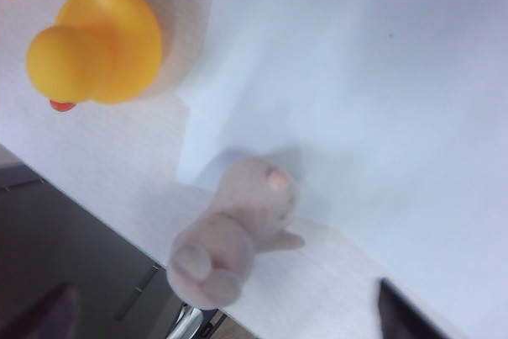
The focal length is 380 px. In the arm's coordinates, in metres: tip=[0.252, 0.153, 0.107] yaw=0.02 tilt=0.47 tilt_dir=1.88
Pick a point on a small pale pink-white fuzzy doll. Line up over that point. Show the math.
Small pale pink-white fuzzy doll: pixel (248, 213)
Going straight down, the gripper lands at: (255, 231)
Error right in the picture ~ -0.004 m
Error up in the picture ~ 0.005 m
Picture right, in the arm's axes = (cos(yaw), sin(yaw)) = (cos(0.02), sin(0.02)) = (1.000, 0.020)
Picture up, in the arm's axes = (-sin(yaw), cos(yaw)) = (-0.020, 1.000)
Move = error right * picture right + error up * picture up = -0.004 * (1.000, 0.020) + 0.005 * (-0.020, 1.000) = (-0.004, 0.005) m
Goal = tip + move = (0.252, 0.153) + (-0.004, 0.005) = (0.248, 0.158) m
Distance to move = sqrt((-0.004)**2 + 0.005**2) = 0.006 m
Lined up already (within 0.02 m)? 0.006 < 0.02, so yes
